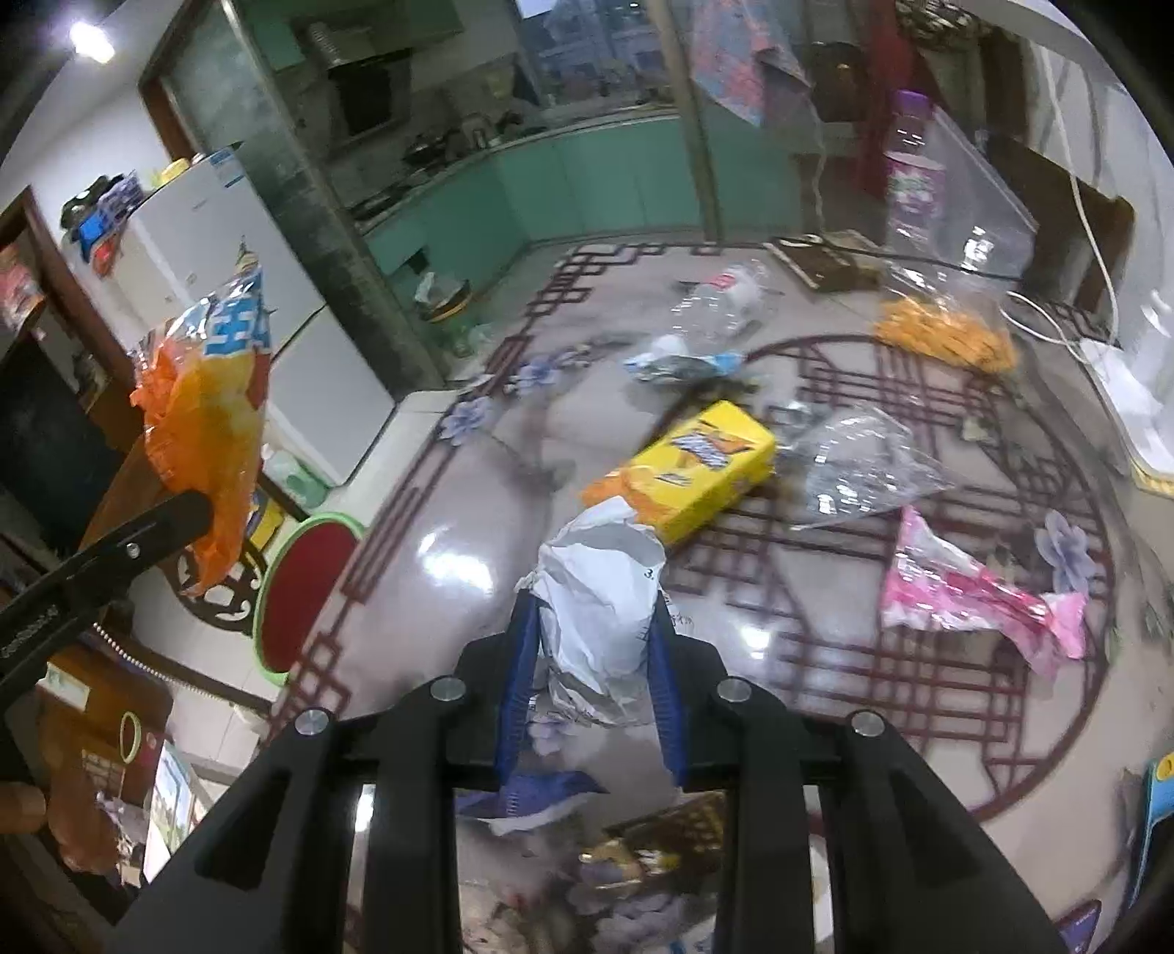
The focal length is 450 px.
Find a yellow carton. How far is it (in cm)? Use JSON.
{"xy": [692, 470], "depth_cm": 29.2}
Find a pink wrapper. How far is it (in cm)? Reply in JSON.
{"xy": [970, 596], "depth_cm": 19.0}
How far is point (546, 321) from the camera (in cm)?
53.0
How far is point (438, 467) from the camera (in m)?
0.424
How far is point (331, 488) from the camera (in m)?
1.738
